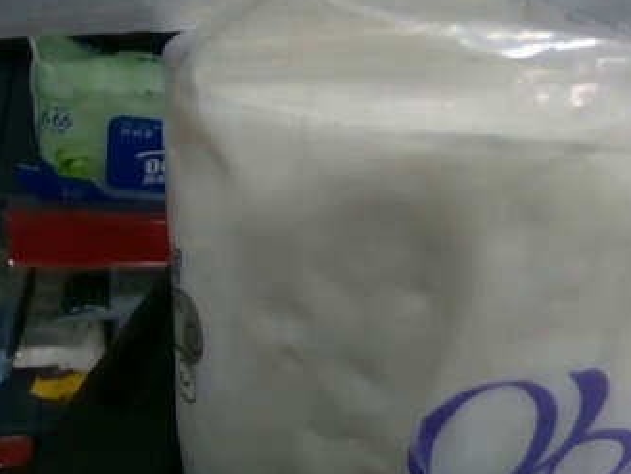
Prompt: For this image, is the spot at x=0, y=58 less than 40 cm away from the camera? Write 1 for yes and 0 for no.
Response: 0

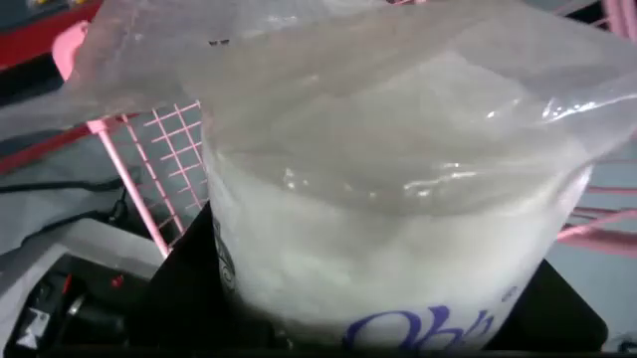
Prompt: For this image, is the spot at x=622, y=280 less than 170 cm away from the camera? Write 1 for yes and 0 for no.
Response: 1

